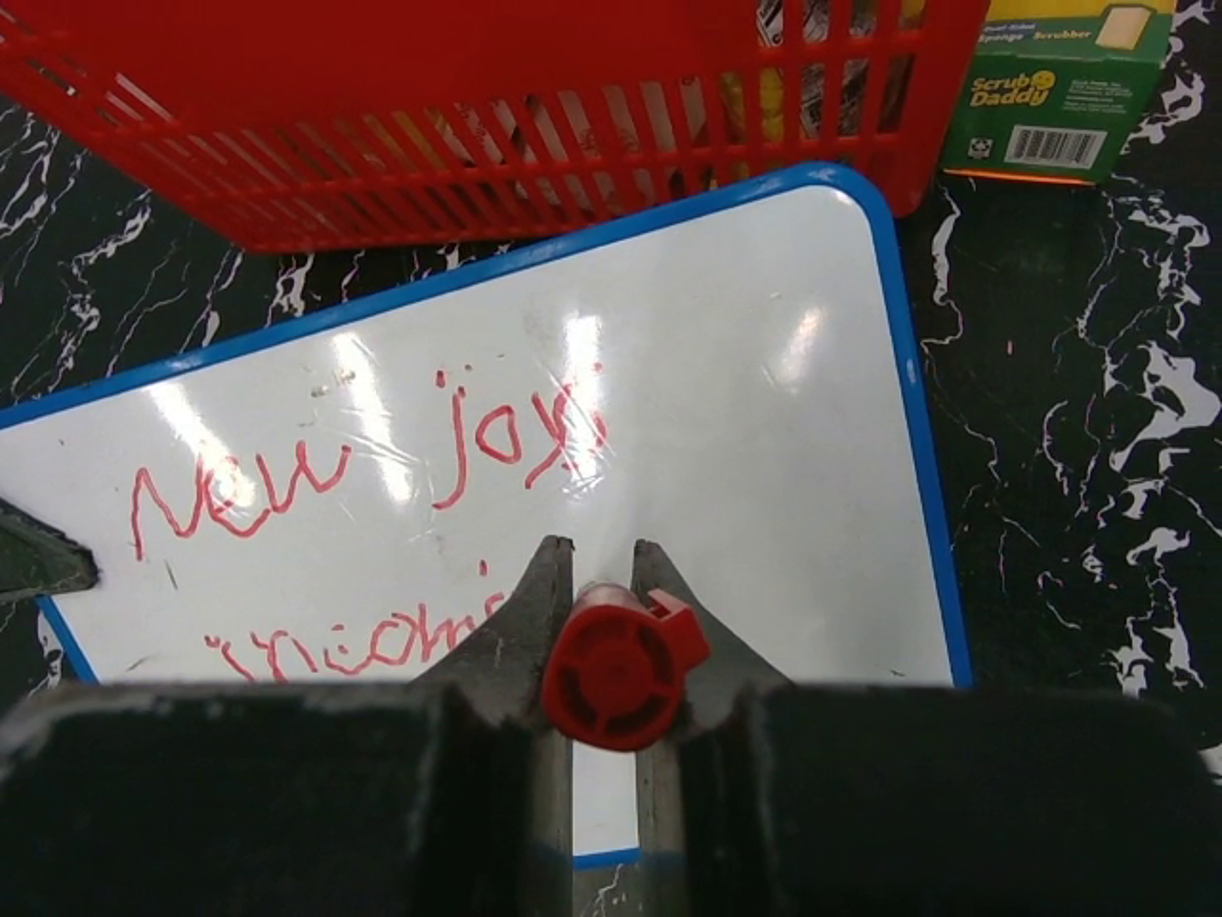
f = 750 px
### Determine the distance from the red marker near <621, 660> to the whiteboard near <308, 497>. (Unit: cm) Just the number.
19.0

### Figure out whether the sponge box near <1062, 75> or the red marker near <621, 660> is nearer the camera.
red marker

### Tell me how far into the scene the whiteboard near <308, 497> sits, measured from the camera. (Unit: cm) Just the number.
23.8

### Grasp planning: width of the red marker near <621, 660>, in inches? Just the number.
0.5

